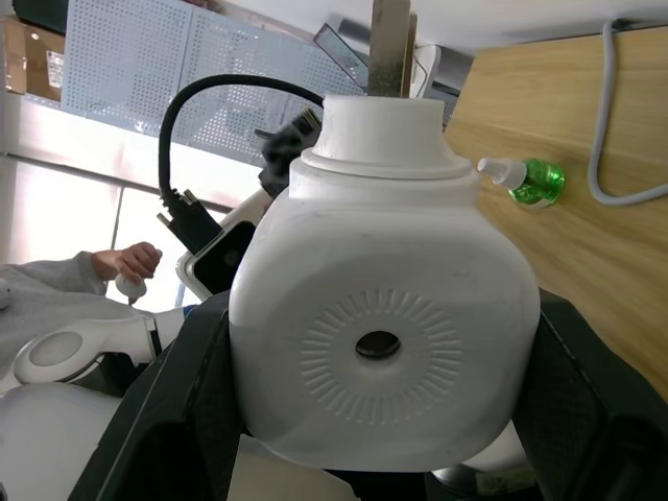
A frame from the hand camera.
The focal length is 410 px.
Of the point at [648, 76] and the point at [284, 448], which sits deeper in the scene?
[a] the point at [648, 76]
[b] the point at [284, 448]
a
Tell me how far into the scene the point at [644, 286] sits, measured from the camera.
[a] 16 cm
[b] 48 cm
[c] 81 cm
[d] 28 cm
d
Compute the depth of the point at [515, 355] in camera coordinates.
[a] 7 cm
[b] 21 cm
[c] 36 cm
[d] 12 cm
a
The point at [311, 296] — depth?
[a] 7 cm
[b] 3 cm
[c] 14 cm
a
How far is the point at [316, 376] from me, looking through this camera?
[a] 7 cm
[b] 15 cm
a
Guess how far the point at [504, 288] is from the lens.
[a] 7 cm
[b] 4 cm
a
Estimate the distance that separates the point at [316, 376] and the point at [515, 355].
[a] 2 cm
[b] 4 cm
b
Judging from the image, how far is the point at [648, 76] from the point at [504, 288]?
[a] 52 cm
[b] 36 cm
b
